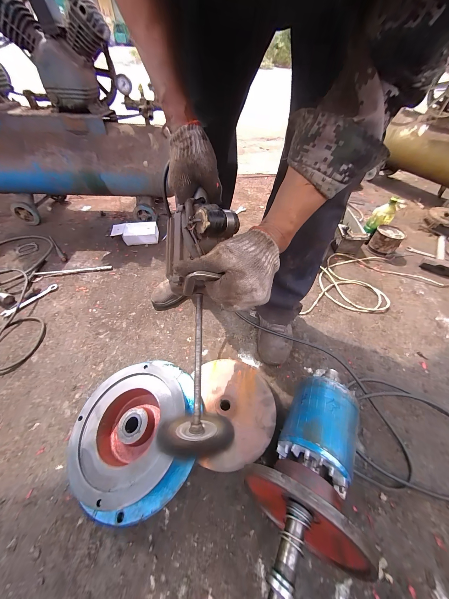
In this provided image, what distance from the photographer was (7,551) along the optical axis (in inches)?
14.64

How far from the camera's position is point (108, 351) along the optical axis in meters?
0.637

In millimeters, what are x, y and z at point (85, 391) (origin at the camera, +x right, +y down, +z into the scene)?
(-378, 250, 554)

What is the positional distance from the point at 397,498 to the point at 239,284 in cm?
57.1

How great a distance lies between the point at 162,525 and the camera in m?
0.396

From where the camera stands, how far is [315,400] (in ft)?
1.402

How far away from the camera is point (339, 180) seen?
269mm

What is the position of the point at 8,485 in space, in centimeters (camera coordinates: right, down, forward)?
(-45.6, 39.2, 43.2)

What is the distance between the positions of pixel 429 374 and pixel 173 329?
0.793 metres

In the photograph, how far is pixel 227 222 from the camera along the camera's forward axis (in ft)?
0.985

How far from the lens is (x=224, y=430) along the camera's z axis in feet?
1.068

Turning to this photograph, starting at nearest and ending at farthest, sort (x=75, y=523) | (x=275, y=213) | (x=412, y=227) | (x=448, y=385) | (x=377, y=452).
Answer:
(x=275, y=213) → (x=75, y=523) → (x=377, y=452) → (x=448, y=385) → (x=412, y=227)

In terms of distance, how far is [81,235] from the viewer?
103.1 cm

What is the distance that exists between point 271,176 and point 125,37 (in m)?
1.086

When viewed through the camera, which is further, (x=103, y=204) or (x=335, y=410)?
(x=103, y=204)

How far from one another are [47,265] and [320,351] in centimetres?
112.3

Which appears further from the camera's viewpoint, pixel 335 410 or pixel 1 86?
pixel 1 86

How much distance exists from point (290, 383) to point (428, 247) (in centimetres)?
117.2

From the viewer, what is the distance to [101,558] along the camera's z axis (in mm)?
366

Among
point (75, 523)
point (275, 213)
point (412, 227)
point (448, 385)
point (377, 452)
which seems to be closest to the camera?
point (275, 213)

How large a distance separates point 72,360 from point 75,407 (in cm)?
15.0

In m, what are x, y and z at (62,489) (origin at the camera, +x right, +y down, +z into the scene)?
(-0.340, 0.399, 0.428)

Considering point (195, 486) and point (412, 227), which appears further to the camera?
point (412, 227)
